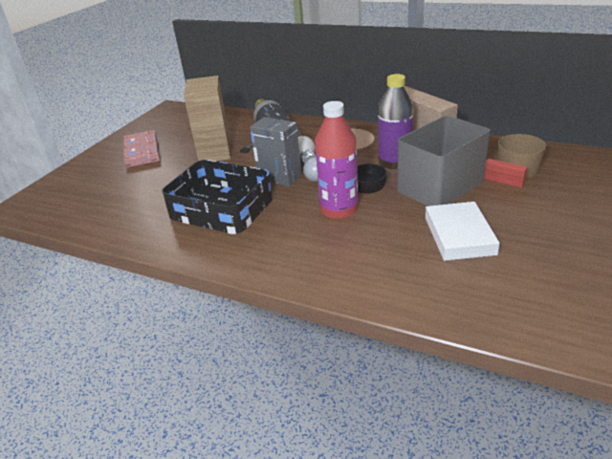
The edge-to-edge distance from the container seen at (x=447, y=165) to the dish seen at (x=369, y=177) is 0.021 m.
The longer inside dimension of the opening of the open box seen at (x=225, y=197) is 0.149 m.
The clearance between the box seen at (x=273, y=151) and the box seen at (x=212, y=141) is 0.102 m.
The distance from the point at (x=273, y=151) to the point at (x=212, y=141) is 0.171 m.
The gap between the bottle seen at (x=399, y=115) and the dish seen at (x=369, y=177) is 0.034 m.
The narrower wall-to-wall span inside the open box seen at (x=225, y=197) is 0.121 m.
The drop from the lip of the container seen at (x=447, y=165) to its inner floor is 0.096 m.
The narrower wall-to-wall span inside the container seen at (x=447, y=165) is 0.091 m.
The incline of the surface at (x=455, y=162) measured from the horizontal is 90 degrees.
